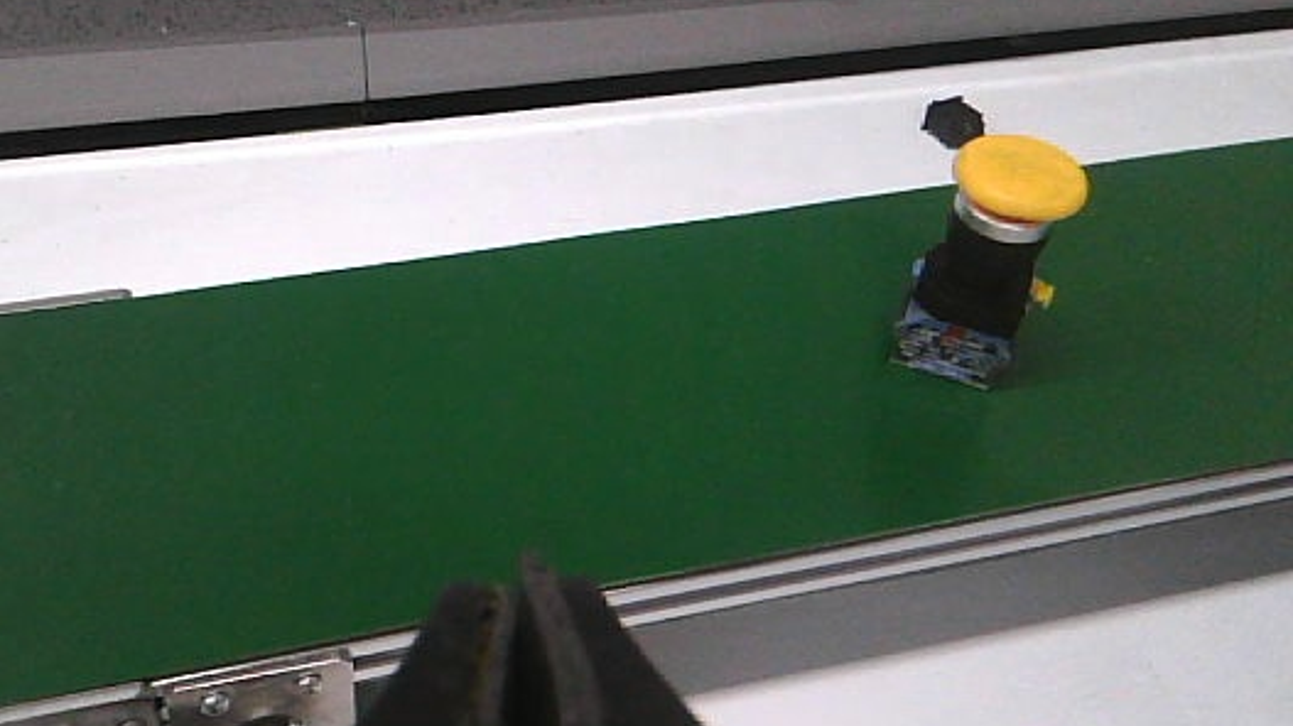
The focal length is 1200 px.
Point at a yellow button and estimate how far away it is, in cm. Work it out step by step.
Position in the image: (1024, 180)
Endpoints: (958, 179), (1088, 179)
Size in pixels = 1088 - 958 = 130 px
True size: about 3.5 cm
Distance = focal length * true size / size in pixels = 1200 * 3.5 / 130 = 32.3 cm
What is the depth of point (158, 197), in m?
0.555
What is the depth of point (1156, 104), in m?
0.630
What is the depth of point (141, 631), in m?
0.322
